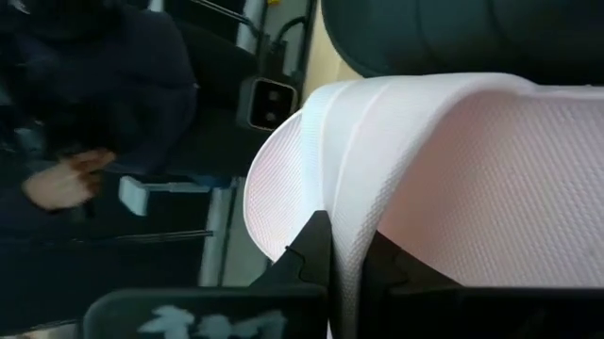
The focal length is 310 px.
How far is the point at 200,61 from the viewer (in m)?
0.619

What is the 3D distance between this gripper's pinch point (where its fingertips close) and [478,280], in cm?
6.2

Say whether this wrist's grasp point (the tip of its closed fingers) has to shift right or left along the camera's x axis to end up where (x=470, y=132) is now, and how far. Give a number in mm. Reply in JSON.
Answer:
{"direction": "right", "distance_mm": 46}

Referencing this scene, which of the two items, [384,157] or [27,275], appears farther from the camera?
[27,275]

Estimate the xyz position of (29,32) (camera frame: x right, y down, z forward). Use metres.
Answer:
(-0.377, -0.192, 0.417)

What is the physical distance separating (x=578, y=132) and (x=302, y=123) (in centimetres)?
9.9

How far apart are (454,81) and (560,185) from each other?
0.188ft

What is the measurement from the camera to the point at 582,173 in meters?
0.095

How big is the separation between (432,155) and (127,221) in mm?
2296

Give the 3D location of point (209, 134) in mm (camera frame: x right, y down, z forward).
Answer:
(-201, -80, 659)

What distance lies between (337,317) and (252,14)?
2451 mm

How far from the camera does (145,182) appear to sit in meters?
1.111

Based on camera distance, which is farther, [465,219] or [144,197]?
[144,197]

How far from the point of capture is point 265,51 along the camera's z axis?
276 millimetres

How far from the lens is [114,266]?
202.3 cm

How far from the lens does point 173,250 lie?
2.256 meters

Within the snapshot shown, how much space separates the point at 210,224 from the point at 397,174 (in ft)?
8.041

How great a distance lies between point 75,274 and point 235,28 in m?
1.956

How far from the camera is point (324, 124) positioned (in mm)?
118

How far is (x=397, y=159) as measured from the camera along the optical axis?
0.072 m

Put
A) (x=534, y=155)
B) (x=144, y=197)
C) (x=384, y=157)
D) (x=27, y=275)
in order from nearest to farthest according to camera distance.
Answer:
(x=384, y=157), (x=534, y=155), (x=144, y=197), (x=27, y=275)

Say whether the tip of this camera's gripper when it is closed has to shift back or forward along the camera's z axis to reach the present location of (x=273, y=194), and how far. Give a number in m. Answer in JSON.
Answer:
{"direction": "forward", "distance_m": 0.055}

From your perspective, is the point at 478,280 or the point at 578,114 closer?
the point at 578,114

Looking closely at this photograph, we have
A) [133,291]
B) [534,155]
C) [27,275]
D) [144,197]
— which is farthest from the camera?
[27,275]

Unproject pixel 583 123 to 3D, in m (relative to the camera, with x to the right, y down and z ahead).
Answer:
(0.084, -0.014, 0.090)

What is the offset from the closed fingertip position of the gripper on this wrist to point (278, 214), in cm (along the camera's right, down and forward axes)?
(-2.3, 0.5, 5.4)

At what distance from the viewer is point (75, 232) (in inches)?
72.81
